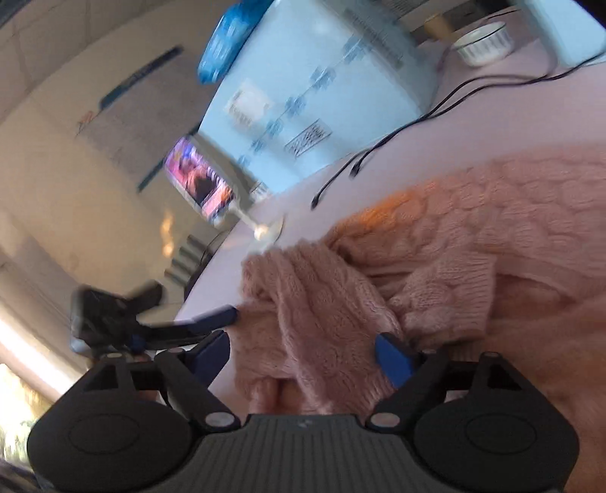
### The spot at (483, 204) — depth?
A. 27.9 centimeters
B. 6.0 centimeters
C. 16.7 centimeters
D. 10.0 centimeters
C

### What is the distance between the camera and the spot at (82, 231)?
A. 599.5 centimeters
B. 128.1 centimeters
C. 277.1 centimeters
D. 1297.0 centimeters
B

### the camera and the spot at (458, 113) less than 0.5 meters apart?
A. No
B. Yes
B

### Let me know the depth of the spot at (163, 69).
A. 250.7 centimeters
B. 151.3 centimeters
B

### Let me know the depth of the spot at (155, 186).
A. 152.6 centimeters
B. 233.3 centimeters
A

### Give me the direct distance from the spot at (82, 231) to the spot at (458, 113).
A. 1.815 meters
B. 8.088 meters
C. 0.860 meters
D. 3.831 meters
A

